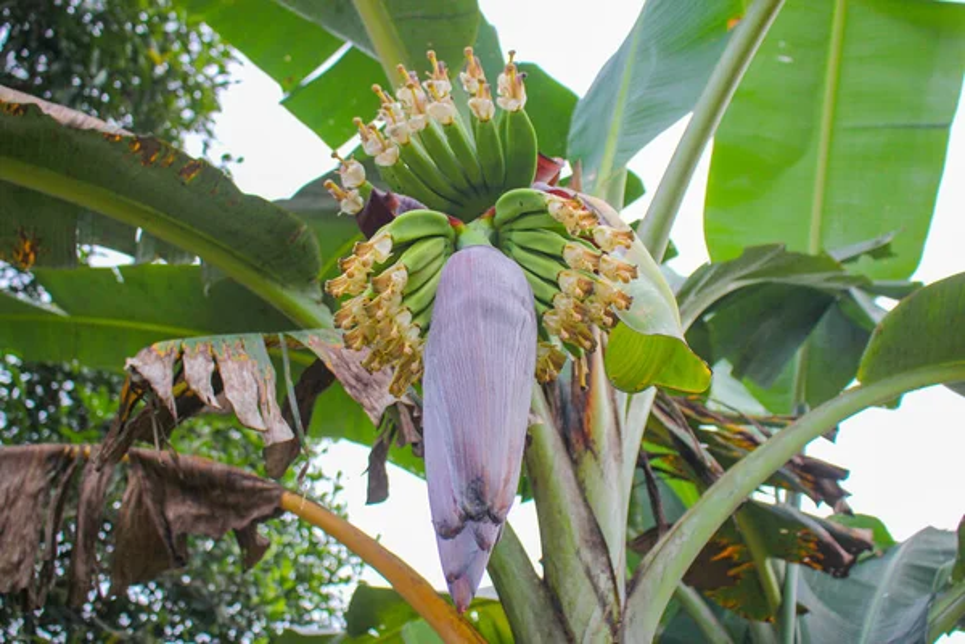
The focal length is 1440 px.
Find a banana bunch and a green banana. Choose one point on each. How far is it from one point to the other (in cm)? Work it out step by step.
Banana bunch: at (446, 140), depth ≈ 130.7 cm
Green banana: at (414, 187), depth ≈ 134.1 cm
Difference in the image plane ≈ 5.0 cm
Depth difference = 134.1 − 130.7 = 3.4 cm
Straight-line distance = √(difference in the image plane² + depth difference²) = √(5.0² + 3.4²) = 6.0 cm
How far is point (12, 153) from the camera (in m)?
1.583
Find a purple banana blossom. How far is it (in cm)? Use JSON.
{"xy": [475, 408], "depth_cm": 99.0}
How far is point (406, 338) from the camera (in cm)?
116.6
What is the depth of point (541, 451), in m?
1.384
